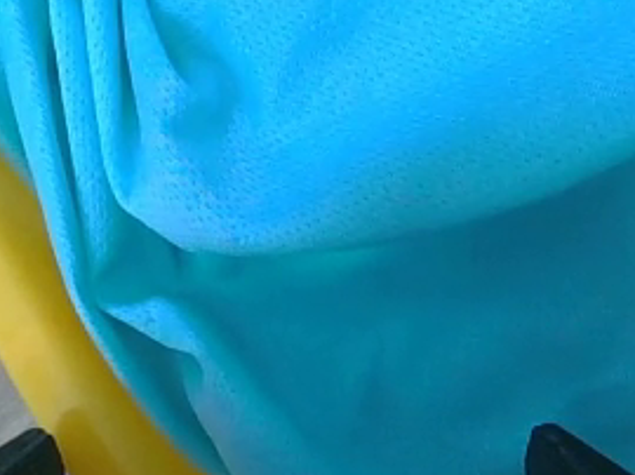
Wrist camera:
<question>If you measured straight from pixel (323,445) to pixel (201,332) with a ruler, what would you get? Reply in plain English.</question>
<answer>A straight line from pixel (323,445) to pixel (201,332) would be 2.7 centimeters long.</answer>
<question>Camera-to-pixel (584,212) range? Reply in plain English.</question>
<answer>Pixel (584,212) lies at roughly 13.8 centimeters from the camera.</answer>
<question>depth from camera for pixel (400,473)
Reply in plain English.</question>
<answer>From the lens, pixel (400,473) is about 14.7 centimeters away.</answer>
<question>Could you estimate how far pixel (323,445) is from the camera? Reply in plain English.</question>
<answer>Pixel (323,445) is at a depth of 14.7 centimeters.</answer>
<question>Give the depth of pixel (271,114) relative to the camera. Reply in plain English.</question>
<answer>Pixel (271,114) sits 14.6 centimeters from the camera.</answer>
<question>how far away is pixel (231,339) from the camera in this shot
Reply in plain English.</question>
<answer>The camera sees pixel (231,339) at a depth of 15.3 centimeters.</answer>
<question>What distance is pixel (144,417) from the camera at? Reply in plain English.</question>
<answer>Relative to the camera, pixel (144,417) sits at a depth of 15.5 centimeters.</answer>
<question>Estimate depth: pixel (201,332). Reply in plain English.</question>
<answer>Relative to the camera, pixel (201,332) sits at a depth of 15.0 centimeters.</answer>
